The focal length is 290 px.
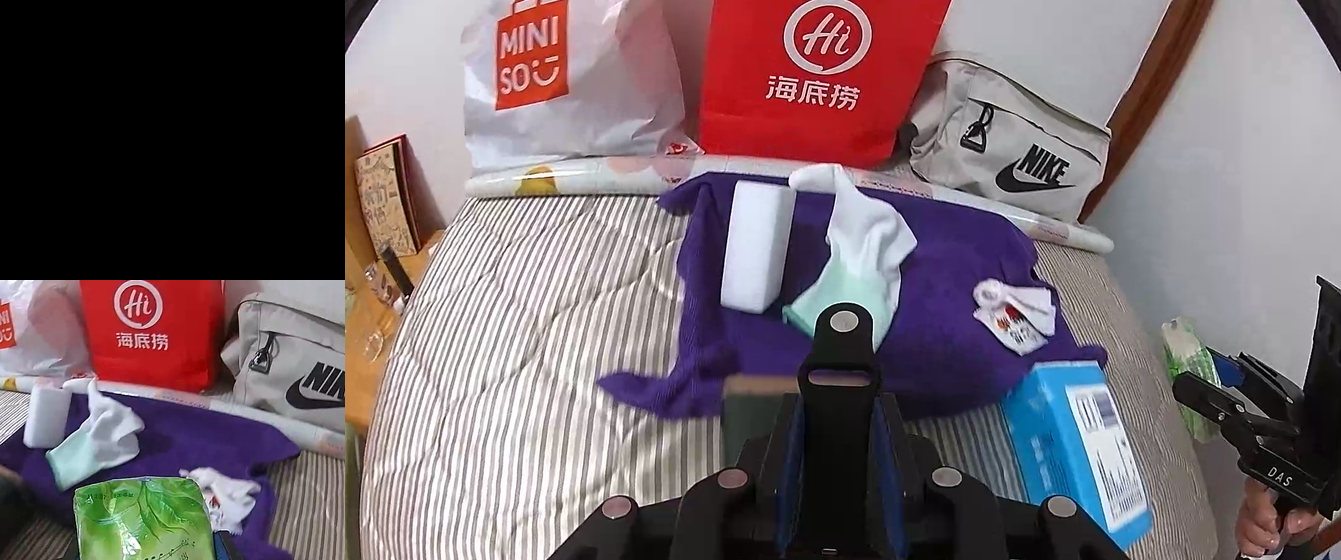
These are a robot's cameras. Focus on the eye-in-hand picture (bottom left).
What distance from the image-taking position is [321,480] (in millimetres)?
331

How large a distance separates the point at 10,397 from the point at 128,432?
344 millimetres

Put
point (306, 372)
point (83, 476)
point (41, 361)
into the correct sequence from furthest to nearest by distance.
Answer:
point (41, 361)
point (306, 372)
point (83, 476)

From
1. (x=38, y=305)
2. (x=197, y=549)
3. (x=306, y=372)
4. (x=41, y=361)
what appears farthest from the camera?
(x=41, y=361)

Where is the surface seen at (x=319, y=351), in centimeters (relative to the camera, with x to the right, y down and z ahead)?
(20.5, -10.2, 35.5)

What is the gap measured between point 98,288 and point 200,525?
17.59 inches

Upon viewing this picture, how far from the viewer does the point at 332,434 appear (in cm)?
35.2

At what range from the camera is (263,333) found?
1.303 feet

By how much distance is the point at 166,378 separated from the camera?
490 mm

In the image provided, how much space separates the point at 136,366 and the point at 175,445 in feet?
0.615

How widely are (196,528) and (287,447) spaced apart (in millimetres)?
261

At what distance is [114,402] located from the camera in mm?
337

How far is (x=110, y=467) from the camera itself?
33.1cm

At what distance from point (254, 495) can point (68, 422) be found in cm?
29.6

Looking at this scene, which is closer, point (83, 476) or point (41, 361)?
point (83, 476)

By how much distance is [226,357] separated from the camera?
448 millimetres

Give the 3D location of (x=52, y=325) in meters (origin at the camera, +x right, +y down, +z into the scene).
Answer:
(-0.218, -0.182, 0.477)

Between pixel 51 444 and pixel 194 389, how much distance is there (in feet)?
0.826

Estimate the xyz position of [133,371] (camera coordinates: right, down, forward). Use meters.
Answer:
(-0.068, -0.088, 0.508)

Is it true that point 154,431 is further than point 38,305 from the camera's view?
No

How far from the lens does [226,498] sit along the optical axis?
0.273 m

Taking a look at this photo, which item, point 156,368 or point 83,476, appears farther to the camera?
point 156,368

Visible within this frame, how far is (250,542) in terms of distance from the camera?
213 millimetres
